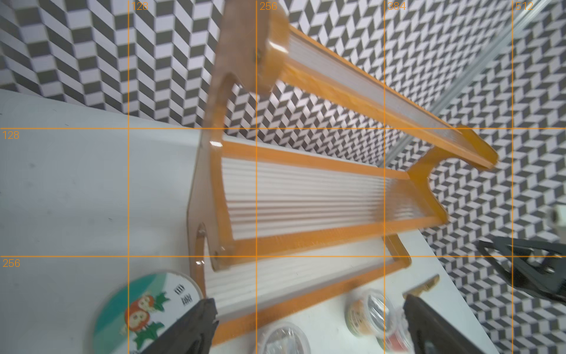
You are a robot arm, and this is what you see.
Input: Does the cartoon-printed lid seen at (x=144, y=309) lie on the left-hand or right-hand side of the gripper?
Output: left
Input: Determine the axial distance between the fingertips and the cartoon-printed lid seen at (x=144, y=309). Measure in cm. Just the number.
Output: 5.2
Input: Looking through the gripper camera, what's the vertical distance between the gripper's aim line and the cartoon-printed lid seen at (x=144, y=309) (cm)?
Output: 8.5 down
